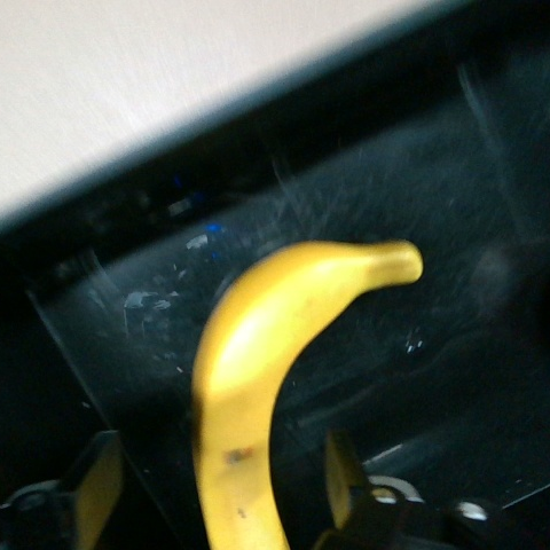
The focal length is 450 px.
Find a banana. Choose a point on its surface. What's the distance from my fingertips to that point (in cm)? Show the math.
Where the fingertips would meet: at (224, 447), depth ≈ 16.4 cm
Banana: at (280, 304), depth ≈ 16.9 cm
Forward = object depth - fingertip depth = 16.9 - 16.4 = 0.5 cm
Right of the fingertips ≈ 2.1 cm
Down from the fingertips ≈ -5.3 cm
Straight-line distance = √(forward² + right² + down²) = √(0.5² + 2.1² + (-5.3)²) = 5.7 cm
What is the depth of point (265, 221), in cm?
20.0
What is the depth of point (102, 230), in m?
0.195
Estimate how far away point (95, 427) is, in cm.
20.3
